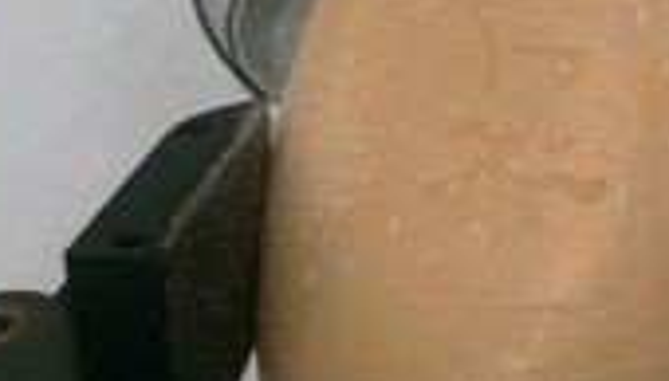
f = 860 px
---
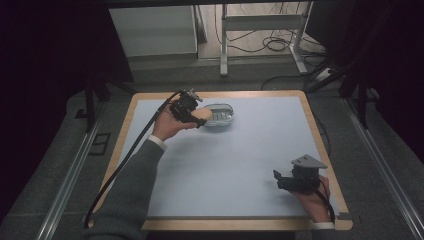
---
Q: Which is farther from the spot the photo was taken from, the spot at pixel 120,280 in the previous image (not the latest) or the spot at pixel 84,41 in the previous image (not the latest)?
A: the spot at pixel 84,41 in the previous image (not the latest)
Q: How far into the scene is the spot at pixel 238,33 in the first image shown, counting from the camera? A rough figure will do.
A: Looks like 22 centimeters.
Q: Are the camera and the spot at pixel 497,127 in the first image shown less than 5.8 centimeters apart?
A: No
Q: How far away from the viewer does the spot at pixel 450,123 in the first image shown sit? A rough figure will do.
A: It's about 9 centimeters away.
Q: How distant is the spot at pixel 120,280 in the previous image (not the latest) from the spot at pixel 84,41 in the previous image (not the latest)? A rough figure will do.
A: Just about 22 centimeters.
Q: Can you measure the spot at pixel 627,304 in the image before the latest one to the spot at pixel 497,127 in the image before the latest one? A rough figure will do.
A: 2 centimeters
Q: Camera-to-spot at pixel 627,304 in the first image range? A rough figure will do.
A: Looks like 8 centimeters.
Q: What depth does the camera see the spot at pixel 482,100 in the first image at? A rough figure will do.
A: It's roughly 9 centimeters from the lens.
